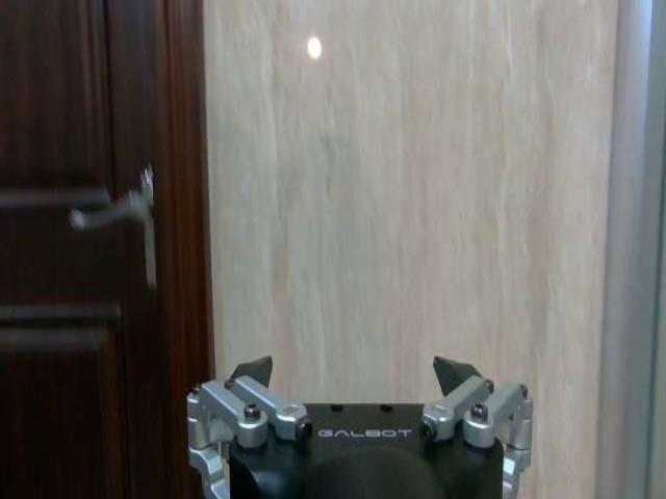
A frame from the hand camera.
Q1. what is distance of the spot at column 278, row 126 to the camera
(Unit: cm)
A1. About 41.0 centimeters from the camera.

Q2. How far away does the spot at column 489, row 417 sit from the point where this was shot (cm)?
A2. That's 12.6 centimeters.

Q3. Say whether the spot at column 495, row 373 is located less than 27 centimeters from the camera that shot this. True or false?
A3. false

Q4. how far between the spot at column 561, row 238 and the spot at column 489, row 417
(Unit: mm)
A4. About 365 millimeters.

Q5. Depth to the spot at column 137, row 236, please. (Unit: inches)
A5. Somewhere near 20.1 inches.

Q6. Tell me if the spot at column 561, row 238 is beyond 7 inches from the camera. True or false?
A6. true

